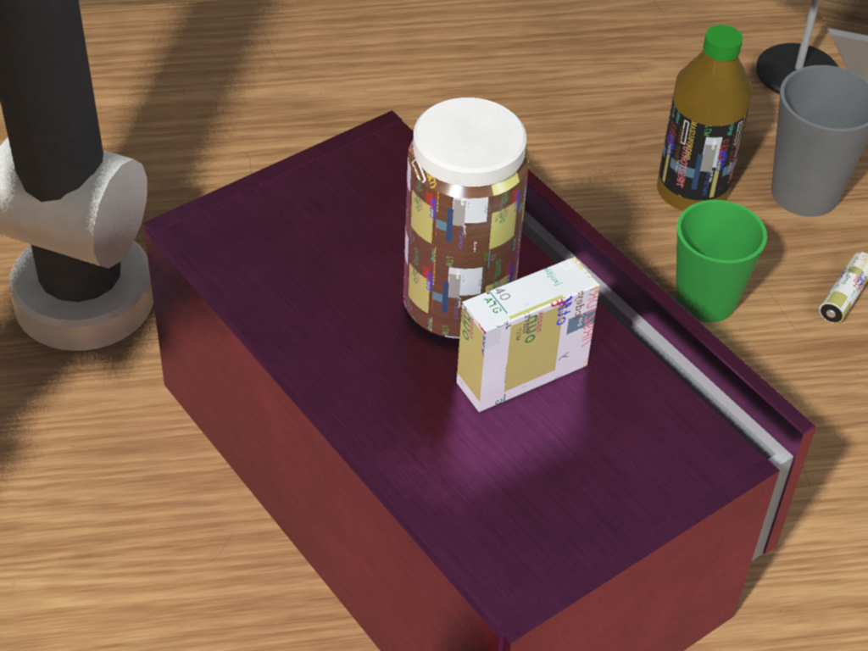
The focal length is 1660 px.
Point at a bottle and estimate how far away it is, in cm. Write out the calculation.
Pixel: (705, 123)
Endpoints: (669, 111), (744, 126)
Apparent span = √((744 - 669)² + (126 - 111)²) = 76 px
Actual span ≈ 6.3 cm
Distance from the camera = focal length · actual span / apparent span = 1660 · 6.3 / 76 = 137.6 cm
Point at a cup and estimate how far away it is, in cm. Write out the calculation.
Pixel: (720, 240)
Endpoints: (676, 242), (749, 277)
Apparent span = √((749 - 676)² + (277 - 242)²) = 81 px
Actual span ≈ 6.4 cm
Distance from the camera = focal length · actual span / apparent span = 1660 · 6.4 / 81 = 131.2 cm
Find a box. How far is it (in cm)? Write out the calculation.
Pixel: (526, 333)
Endpoints: (457, 362), (596, 303)
Apparent span = √((596 - 457)² + (362 - 303)²) = 151 px
Actual span ≈ 9.5 cm
Distance from the camera = focal length · actual span / apparent span = 1660 · 9.5 / 151 = 104.4 cm
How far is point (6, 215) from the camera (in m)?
1.220
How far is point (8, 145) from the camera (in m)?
1.222
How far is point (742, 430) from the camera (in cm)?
111.2
